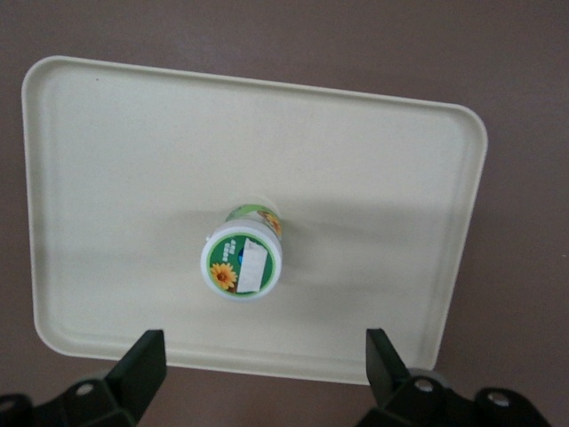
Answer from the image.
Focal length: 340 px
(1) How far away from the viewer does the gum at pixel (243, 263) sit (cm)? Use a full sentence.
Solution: The estimated depth of the gum at pixel (243, 263) from the camera is 22.5 cm.
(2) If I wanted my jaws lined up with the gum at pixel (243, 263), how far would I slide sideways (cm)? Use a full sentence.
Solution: To be in line with the gum at pixel (243, 263), the fingertips should slide 2.1 cm left.
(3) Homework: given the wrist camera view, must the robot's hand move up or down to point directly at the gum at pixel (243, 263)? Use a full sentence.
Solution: To point right at the gum at pixel (243, 263), the image-frame shift for the gripper is up.
